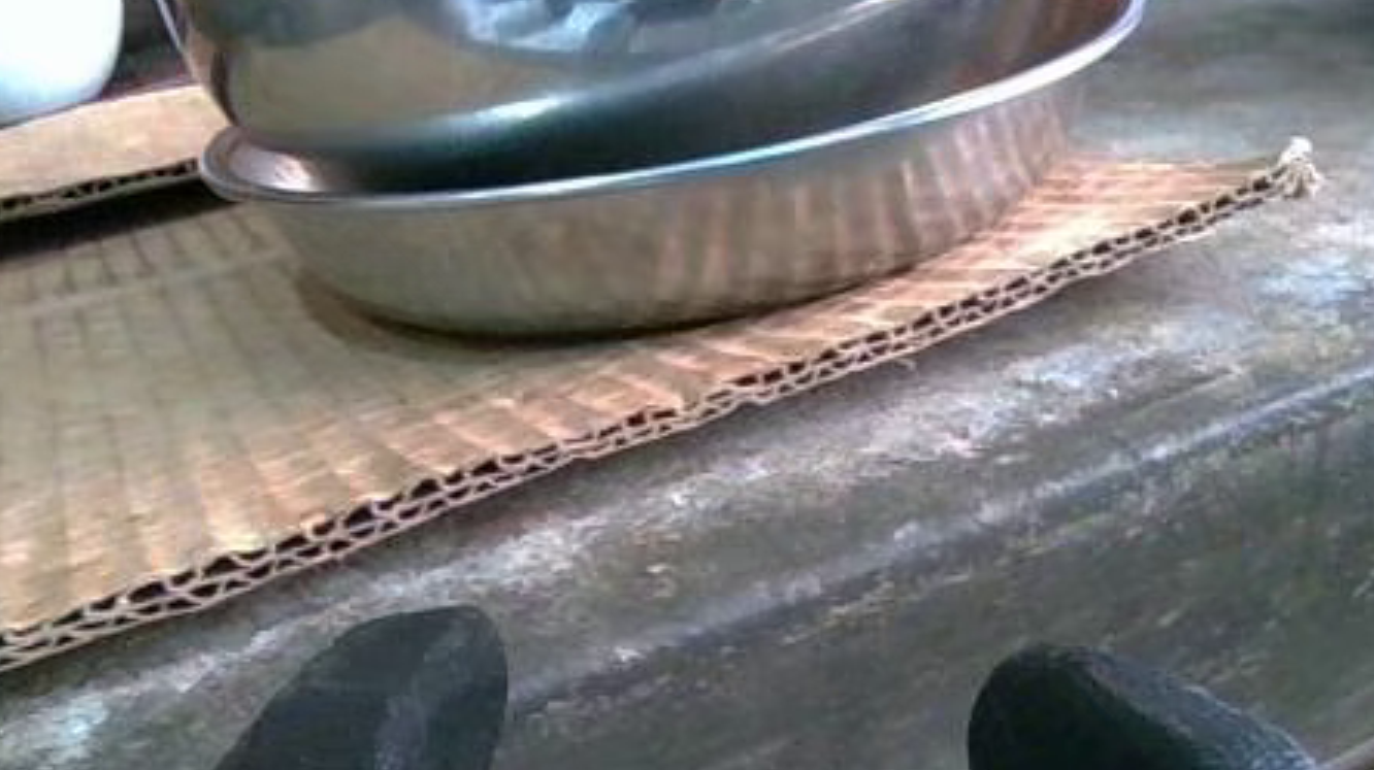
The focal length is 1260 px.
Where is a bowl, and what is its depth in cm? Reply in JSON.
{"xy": [775, 224], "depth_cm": 17.3}
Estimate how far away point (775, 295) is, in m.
0.186
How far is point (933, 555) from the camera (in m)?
0.150
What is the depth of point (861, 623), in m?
0.149
